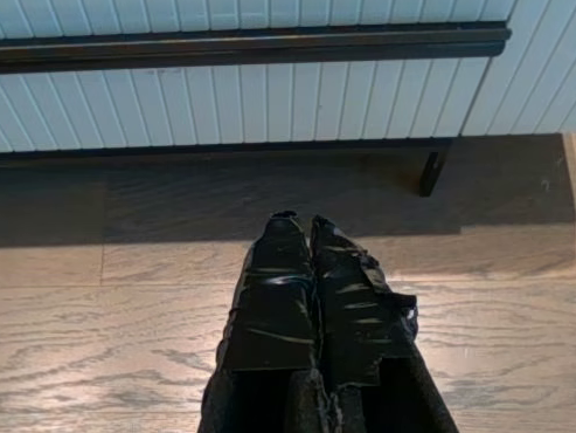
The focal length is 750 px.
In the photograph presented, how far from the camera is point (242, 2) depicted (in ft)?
1.719

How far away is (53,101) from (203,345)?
270 millimetres

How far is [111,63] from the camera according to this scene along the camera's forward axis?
0.552m

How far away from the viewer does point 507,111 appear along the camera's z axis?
0.657 m

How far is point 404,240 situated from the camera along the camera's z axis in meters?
0.775

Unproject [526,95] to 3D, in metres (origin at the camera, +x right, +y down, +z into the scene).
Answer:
(0.191, -0.096, 0.633)

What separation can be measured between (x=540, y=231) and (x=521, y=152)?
9.0 cm

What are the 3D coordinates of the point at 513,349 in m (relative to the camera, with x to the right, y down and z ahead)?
(0.214, 0.128, 0.727)

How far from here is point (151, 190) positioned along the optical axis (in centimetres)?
80.0

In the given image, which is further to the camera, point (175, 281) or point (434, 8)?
point (175, 281)

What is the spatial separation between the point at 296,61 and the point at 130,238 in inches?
12.04

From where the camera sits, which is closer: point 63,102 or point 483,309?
point 63,102

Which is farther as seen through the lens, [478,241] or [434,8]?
[478,241]

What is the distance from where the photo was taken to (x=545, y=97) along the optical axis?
0.638 m

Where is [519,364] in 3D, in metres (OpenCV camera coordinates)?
(0.218, 0.141, 0.720)

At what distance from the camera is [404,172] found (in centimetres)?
81.0

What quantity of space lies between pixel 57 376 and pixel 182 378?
12.3 centimetres

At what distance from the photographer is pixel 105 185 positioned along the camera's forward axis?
80.3 cm

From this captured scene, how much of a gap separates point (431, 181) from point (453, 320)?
140 mm

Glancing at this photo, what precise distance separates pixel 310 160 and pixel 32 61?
34.5cm

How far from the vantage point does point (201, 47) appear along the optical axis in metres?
0.546
